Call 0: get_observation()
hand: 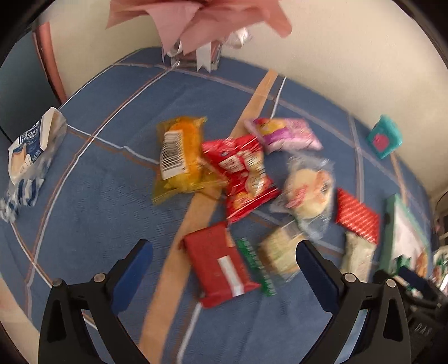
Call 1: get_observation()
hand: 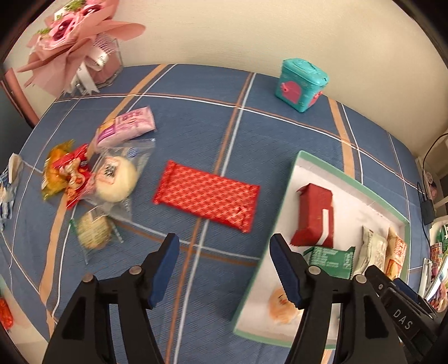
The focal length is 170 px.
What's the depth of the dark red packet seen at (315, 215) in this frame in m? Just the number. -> 0.174
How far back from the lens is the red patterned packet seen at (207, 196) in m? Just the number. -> 0.195
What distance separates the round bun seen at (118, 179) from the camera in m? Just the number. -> 0.167
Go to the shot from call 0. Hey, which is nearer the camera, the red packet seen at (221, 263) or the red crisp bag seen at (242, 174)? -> red packet
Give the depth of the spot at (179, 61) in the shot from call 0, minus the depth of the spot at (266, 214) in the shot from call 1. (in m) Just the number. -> 0.090
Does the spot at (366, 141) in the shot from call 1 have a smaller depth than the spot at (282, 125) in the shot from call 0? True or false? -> false
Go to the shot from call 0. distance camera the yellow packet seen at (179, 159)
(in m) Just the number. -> 0.149
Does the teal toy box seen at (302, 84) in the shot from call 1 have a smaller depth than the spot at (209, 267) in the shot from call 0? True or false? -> false
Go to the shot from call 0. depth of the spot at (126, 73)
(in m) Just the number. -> 0.273
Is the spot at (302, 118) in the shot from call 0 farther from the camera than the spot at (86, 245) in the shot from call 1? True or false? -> true
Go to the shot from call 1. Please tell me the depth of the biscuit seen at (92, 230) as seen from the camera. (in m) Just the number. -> 0.159
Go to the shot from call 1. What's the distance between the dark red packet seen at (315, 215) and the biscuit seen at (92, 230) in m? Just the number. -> 0.261
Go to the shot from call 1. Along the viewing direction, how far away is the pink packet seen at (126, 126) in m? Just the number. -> 0.204
